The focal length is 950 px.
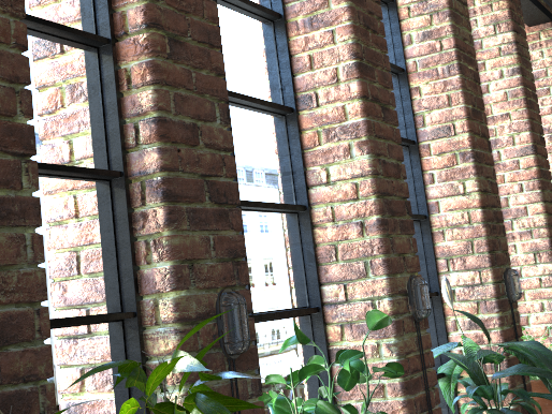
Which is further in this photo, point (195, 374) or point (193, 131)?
point (193, 131)

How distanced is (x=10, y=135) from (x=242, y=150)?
54.5 inches

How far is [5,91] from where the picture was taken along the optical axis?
164 cm

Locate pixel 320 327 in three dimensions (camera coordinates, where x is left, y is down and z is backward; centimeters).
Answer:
(-15, 40, -319)

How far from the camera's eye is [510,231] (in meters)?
5.37

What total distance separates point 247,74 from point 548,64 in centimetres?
396

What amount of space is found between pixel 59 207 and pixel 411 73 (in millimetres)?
2735

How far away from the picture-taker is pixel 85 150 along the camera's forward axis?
205cm

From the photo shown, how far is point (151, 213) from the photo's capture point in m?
2.07

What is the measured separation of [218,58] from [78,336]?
0.79 meters

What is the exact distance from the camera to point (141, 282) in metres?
2.08

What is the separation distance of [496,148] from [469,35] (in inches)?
42.1

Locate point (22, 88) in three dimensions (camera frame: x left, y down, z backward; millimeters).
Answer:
(466, -217, -1701)

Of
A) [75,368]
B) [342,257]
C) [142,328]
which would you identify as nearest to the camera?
[75,368]

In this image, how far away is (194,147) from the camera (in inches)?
86.5

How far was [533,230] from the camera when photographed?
17.4 feet

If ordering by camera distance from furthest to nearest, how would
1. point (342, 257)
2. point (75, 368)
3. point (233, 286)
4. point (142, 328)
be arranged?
point (342, 257) → point (233, 286) → point (142, 328) → point (75, 368)

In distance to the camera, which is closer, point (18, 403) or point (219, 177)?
point (18, 403)

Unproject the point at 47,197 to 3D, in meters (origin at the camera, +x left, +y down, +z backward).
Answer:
(0.47, -0.02, -1.92)

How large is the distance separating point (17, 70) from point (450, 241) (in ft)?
9.53

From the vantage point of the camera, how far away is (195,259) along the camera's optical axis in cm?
211

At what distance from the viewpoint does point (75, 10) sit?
2.09 metres

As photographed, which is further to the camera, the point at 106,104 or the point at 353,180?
the point at 353,180
